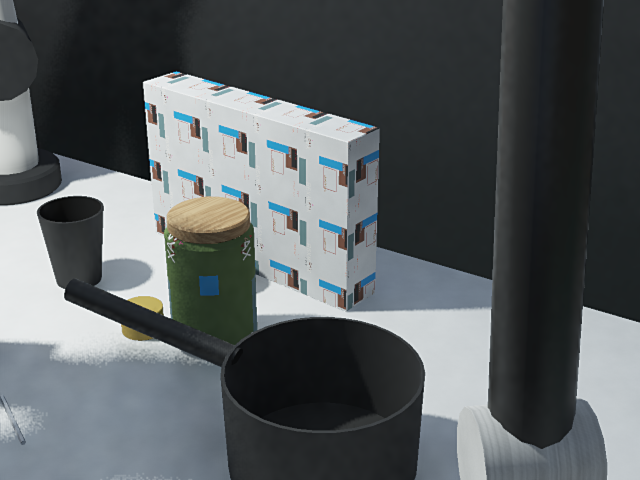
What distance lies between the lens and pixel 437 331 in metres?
1.067

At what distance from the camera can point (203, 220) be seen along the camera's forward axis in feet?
3.201

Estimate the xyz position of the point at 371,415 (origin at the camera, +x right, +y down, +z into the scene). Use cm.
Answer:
(4.8, 16.2, 92.9)

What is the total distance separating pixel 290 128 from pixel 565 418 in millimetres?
490

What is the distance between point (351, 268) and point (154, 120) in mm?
311

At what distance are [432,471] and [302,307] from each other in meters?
0.300

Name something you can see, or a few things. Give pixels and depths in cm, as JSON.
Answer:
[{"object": "cup", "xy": [73, 239], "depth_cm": 110.9}, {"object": "pot", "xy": [300, 392], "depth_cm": 93.9}]

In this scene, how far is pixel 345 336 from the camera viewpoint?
2.997 feet

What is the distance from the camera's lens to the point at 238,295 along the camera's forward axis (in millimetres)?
995

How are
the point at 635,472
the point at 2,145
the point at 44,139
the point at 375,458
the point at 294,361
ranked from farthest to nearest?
the point at 44,139 > the point at 2,145 > the point at 294,361 > the point at 635,472 > the point at 375,458

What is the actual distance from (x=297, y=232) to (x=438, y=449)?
31.8cm

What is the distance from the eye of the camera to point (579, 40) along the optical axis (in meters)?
0.593

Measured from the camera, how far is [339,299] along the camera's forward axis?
1.102 meters

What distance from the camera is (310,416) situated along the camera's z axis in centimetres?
92.8

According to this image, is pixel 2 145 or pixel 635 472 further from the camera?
pixel 2 145

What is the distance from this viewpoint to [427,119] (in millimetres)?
1390

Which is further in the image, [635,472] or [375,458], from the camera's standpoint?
[635,472]

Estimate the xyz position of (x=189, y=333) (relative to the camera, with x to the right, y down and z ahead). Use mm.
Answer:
(-114, 81, 874)
